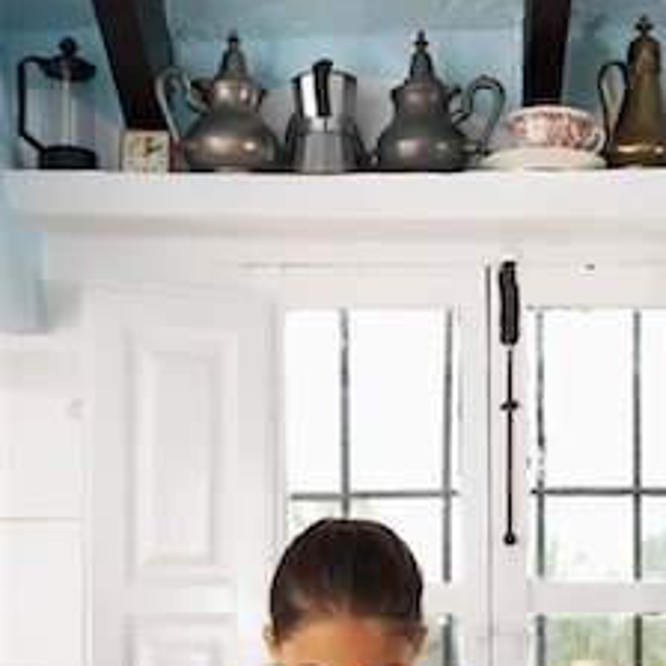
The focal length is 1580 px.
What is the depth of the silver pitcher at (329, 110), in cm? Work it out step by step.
Edges: (324, 60), (324, 174)
True size ≈ 20.5 cm
Size in pixels = 174 − 60 = 114 px
Distance from the camera = focal length × true size ÷ size in pixels = 1580 × 20.5 ÷ 114 = 284.1 cm
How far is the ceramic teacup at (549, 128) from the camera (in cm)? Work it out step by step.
Edges: (506, 124), (602, 129)
True size ≈ 17.0 cm
Size in pixels = √((602 − 506)² + (129 − 124)²) = 96 px
Distance from the camera = focal length × true size ÷ size in pixels = 1580 × 17.0 ÷ 96 = 279.8 cm
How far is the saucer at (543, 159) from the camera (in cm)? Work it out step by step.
Edges: (483, 159), (604, 159)
True size ≈ 21.6 cm
Size in pixels = 604 − 483 = 121 px
Distance from the camera = focal length × true size ÷ size in pixels = 1580 × 21.6 ÷ 121 = 282.0 cm
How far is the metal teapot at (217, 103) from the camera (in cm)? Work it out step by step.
Edges: (230, 33), (276, 168)
True size ≈ 25.3 cm
Size in pixels = √((276 − 230)² + (168 − 33)²) = 143 px
Distance from the camera = focal length × true size ÷ size in pixels = 1580 × 25.3 ÷ 143 = 279.5 cm
